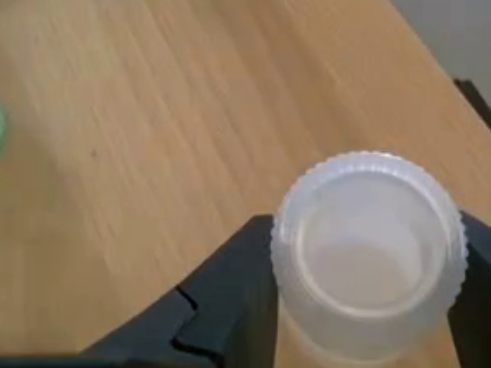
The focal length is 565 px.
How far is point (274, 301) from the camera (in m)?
0.09
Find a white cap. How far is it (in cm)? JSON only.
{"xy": [370, 254], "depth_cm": 8.4}
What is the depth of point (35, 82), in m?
0.18
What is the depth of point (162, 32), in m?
0.18
